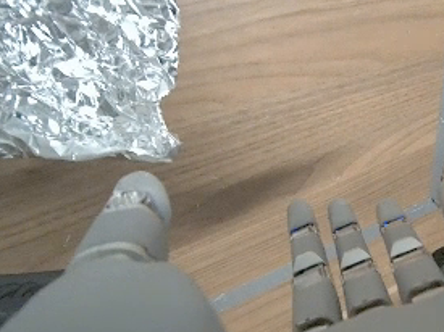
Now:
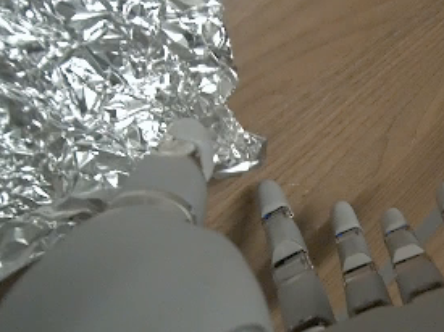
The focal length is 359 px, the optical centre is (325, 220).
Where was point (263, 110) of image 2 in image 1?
[200, 111]
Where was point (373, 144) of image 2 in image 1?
[298, 169]
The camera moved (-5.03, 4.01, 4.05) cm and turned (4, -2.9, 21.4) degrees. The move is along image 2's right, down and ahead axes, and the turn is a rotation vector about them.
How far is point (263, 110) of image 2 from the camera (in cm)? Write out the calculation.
Same point in image 1: (200, 111)
Lens distortion: small, but non-square pixels can throw off triangulation
Estimated depth ≈ 20.4 cm
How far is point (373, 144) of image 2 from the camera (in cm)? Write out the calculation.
Same point in image 1: (298, 169)
Lens distortion: small, but non-square pixels can throw off triangulation
Estimated depth ≈ 25.8 cm
